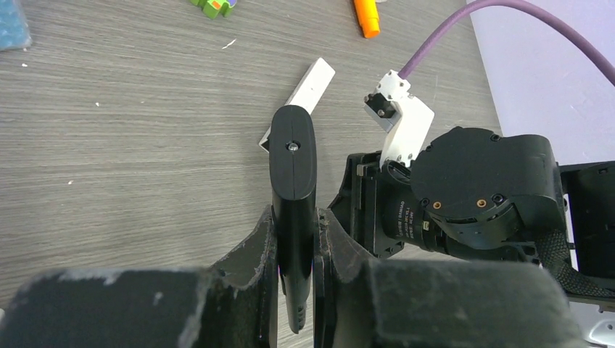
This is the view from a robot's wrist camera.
Quick one: the point at (49, 156) or the point at (265, 121), which is farther out from the camera? Answer in a sentence.
Answer:
Depth comparison of the point at (265, 121) and the point at (49, 156): the farther is the point at (265, 121).
Distance of the point at (40, 205) from the lens? Answer in a sentence.
Answer:
From the look of it, the point at (40, 205) is 0.238 meters from the camera.
Does the point at (597, 96) appear closer to the camera than the point at (378, 64) in this picture? (yes/no)
Answer:
No
Compute the depth of the point at (254, 69) in camera coordinates. Answer in a sentence.
Answer:
The z-distance from the camera to the point at (254, 69) is 0.380 meters.
Find the depth of the point at (56, 97). Answer in a sentence.
Answer:
The range from the camera to the point at (56, 97) is 0.259 meters.
How far is the point at (40, 205) located from the point at (378, 64)? Reply in plain English.
Answer:
Straight-line distance, the point at (40, 205) to the point at (378, 64): 0.481 meters.
